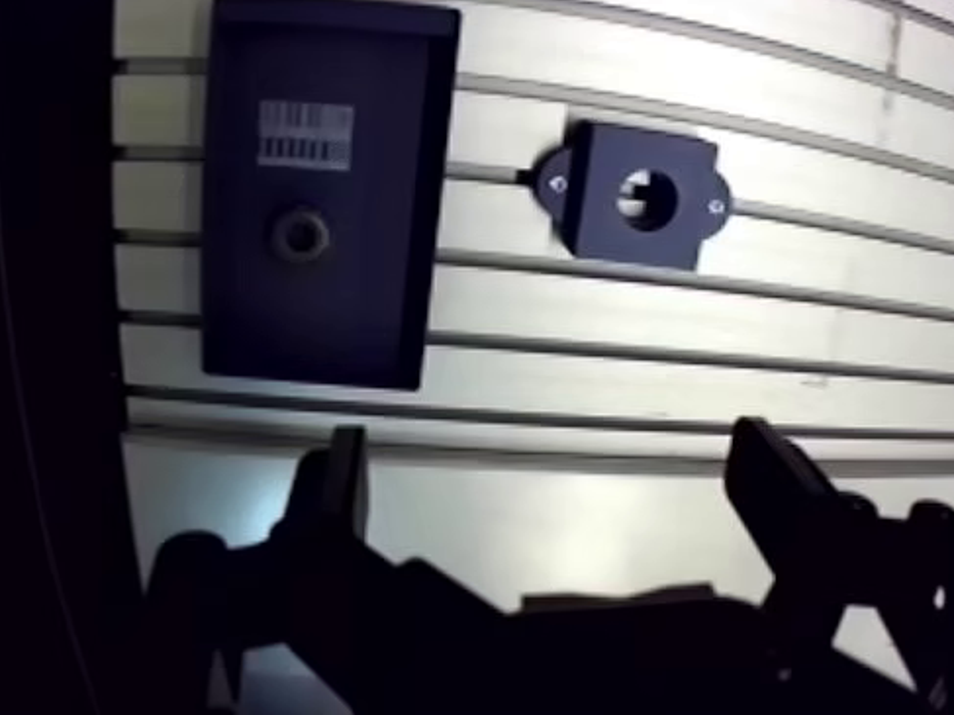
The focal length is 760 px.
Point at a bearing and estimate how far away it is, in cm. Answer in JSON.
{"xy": [302, 234], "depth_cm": 40.8}
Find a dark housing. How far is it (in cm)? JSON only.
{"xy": [596, 200], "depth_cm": 39.0}
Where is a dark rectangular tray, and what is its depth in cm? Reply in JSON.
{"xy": [320, 322], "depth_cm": 43.1}
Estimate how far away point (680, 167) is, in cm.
38.4
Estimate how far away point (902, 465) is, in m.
0.50
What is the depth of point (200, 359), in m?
0.41
